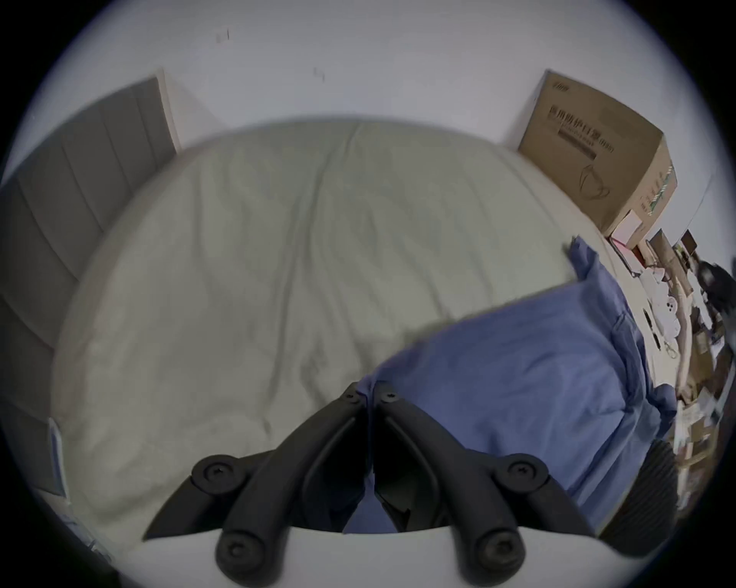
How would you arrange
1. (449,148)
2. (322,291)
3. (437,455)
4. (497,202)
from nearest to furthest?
(437,455) → (322,291) → (497,202) → (449,148)

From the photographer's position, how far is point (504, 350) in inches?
7.26

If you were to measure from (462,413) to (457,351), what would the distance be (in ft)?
0.180

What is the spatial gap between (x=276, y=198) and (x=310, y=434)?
284 millimetres

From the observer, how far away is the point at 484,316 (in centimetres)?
20.3

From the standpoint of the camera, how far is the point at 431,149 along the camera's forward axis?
43.1cm

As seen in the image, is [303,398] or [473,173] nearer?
[303,398]

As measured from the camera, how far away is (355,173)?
1.024ft

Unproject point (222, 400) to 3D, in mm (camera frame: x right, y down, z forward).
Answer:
(-115, 83, 134)

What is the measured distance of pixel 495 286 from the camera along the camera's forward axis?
0.224m

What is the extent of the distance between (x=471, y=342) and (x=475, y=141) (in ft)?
2.617

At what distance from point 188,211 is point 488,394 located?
1.430 feet

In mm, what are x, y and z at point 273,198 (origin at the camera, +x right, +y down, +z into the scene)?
(-128, -130, 257)

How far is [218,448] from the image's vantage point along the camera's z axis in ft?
0.371

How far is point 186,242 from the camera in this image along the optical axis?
0.672 feet

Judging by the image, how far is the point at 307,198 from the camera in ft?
0.860

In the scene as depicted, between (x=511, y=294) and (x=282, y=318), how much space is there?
24.7cm

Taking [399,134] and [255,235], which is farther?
[399,134]

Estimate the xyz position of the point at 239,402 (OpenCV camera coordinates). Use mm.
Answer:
(-99, 83, 136)

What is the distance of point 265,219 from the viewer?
235mm

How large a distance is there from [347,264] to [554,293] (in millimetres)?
291

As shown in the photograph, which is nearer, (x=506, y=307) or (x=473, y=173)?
(x=506, y=307)

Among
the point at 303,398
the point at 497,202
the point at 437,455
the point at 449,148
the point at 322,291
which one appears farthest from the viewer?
the point at 449,148
